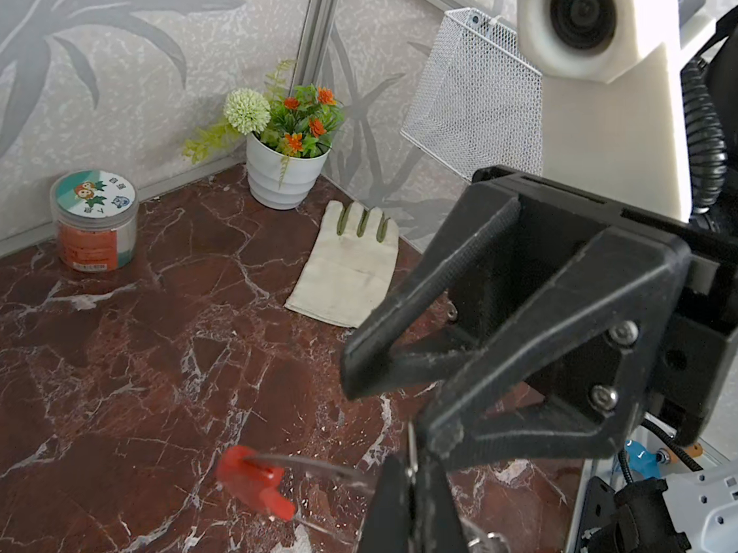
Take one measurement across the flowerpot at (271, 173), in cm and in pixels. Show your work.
Physical size: about 10.6 cm
Edge pixels: (246, 167), (313, 183)
Size in the image = sqrt((313 - 246)^2 + (183 - 167)^2) = 69 px
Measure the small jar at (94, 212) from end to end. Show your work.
Physical size: about 11.4 cm
Edge pixels: (94, 170), (94, 271)
Size in the image = 271 - 170 = 101 px
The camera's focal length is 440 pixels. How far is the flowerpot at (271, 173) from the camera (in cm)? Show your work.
Distance = focal length * physical size / size in the image = 440 * 10.6 / 69 = 67.6 cm
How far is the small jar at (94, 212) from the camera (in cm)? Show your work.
Distance = focal length * physical size / size in the image = 440 * 11.4 / 101 = 49.7 cm
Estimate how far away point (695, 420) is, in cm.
13.5
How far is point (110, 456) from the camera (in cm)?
41.8
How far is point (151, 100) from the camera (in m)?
0.614
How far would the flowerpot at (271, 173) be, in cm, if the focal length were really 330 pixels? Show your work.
Distance = focal length * physical size / size in the image = 330 * 10.6 / 69 = 50.7 cm
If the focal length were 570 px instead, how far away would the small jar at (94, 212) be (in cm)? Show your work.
Distance = focal length * physical size / size in the image = 570 * 11.4 / 101 = 64.3 cm
